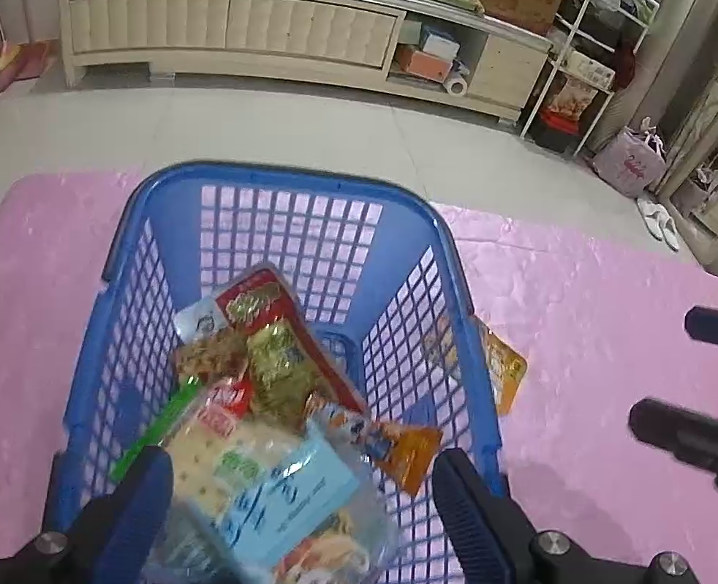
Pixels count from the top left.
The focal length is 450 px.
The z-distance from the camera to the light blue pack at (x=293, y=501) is 16.2 cm.
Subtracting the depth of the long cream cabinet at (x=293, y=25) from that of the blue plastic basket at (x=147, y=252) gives -100.3 cm.
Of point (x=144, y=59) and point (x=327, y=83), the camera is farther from point (x=327, y=83).
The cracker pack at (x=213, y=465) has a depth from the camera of 18.6 cm.
